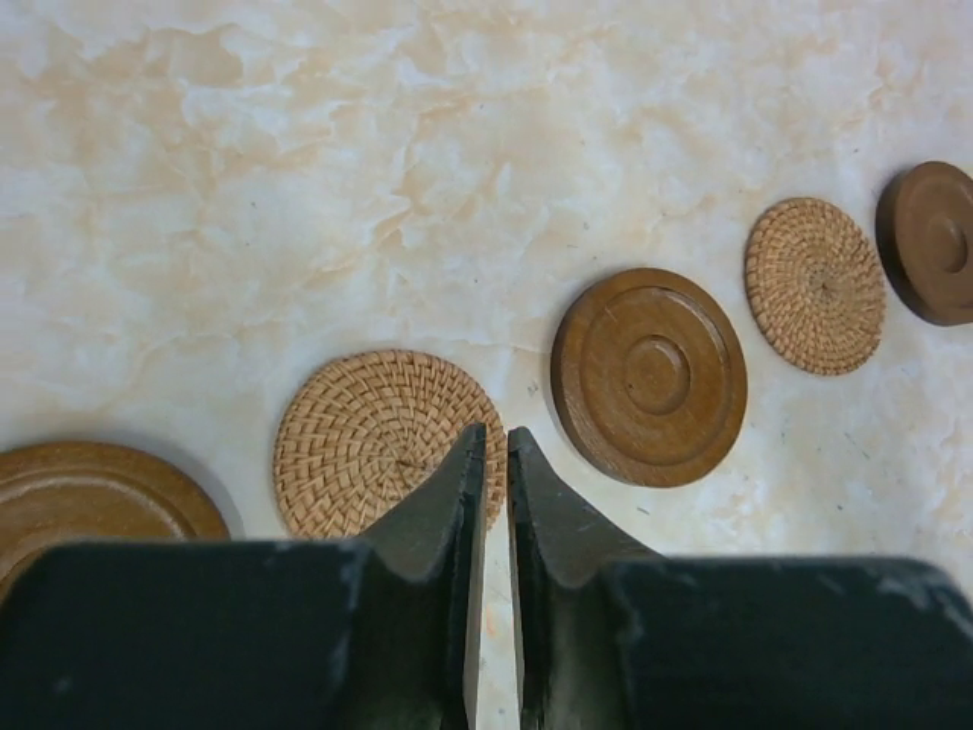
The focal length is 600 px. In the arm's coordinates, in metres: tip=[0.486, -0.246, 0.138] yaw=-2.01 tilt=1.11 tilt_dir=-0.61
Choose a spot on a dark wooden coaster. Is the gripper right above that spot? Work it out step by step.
Dark wooden coaster: pixel (69, 490)
Spot straight below the gripper: (417, 463)
Error right in the picture: about -0.124 m
Error up in the picture: about -0.011 m
Picture right, in the arm's axes = (cos(yaw), sin(yaw)) = (cos(-2.01), sin(-2.01)) = (-0.425, -0.905)
Picture up, in the arm's axes = (-sin(yaw), cos(yaw)) = (0.905, -0.425)
Move = error right * picture right + error up * picture up = -0.124 * (-0.425, -0.905) + (-0.011) * (0.905, -0.425) = (0.043, 0.117) m
Goal = tip + move = (0.486, -0.246) + (0.043, 0.117) = (0.529, -0.129) m
Length of the move = sqrt(0.043^2 + 0.117^2) = 0.125 m
Lined up (within 0.02 m)? 0.125 >= 0.02, so no
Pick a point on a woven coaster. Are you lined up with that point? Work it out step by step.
Woven coaster: pixel (815, 289)
Spot straight below the gripper: (417, 463)
Error right in the picture: about 0.232 m
Error up in the picture: about 0.102 m
Picture right, in the arm's axes = (cos(yaw), sin(yaw)) = (cos(-2.01), sin(-2.01)) = (-0.425, -0.905)
Picture up, in the arm's axes = (-sin(yaw), cos(yaw)) = (0.905, -0.425)
Move = error right * picture right + error up * picture up = 0.232 * (-0.425, -0.905) + 0.102 * (0.905, -0.425) = (-0.006, -0.253) m
Goal = tip + move = (0.486, -0.246) + (-0.006, -0.253) = (0.480, -0.499) m
Length of the move = sqrt((-0.006)^2 + (-0.253)^2) = 0.253 m
Lined up (within 0.02 m)? 0.253 >= 0.02, so no
